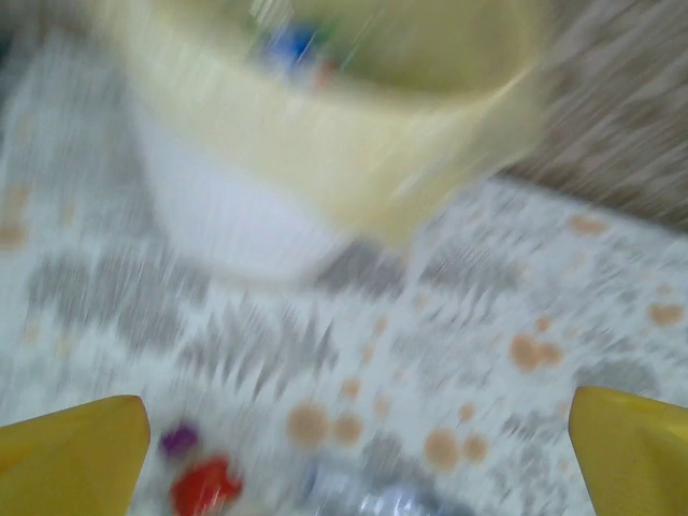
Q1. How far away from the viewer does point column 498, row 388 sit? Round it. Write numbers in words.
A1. forty-nine centimetres

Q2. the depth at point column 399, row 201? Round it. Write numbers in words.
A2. twenty-five centimetres

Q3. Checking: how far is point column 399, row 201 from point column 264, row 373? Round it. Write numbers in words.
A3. twenty-four centimetres

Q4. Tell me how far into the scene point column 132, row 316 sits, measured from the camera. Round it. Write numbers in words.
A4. thirty-nine centimetres

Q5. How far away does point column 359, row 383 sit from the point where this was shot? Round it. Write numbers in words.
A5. forty-four centimetres

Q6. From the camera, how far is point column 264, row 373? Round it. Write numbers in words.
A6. forty-one centimetres

